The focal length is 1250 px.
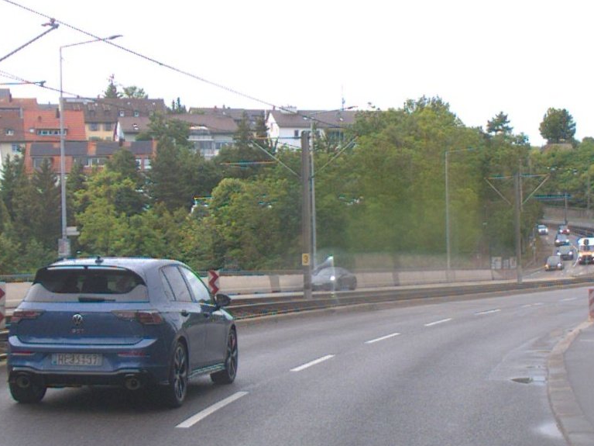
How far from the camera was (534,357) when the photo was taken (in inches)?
732

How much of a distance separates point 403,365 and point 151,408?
6226mm

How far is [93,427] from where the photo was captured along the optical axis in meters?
11.0

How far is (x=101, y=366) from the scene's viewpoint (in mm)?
11393

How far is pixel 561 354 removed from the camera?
60.1 ft

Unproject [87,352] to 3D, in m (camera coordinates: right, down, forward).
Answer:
(-1.91, 1.13, 11.42)

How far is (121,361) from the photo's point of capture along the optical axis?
1141cm

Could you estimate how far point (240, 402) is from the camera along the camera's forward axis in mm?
12719

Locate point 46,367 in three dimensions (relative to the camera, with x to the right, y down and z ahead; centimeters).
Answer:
(-229, 126, 1140)

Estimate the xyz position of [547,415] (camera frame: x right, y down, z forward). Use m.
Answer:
(2.40, 1.76, 11.91)

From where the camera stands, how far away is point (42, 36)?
22591 millimetres

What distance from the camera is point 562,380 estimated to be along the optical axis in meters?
14.5

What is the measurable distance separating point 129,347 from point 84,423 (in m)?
0.76

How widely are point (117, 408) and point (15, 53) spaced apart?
11.8 m

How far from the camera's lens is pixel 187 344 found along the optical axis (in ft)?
41.4
